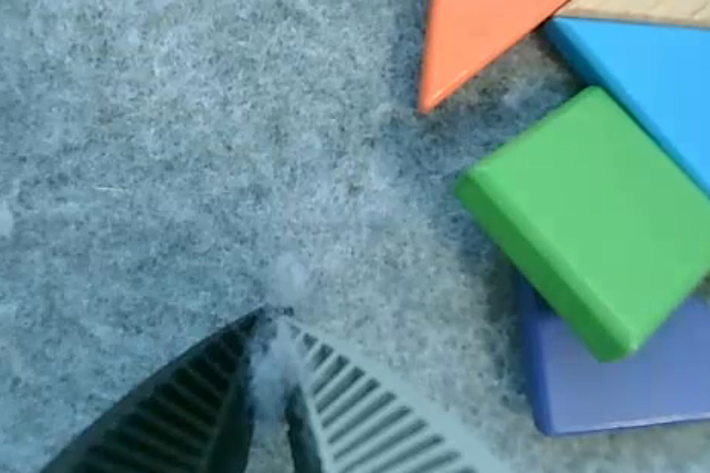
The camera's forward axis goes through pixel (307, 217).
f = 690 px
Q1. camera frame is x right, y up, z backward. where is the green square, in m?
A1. (0.047, 0.000, -0.111)

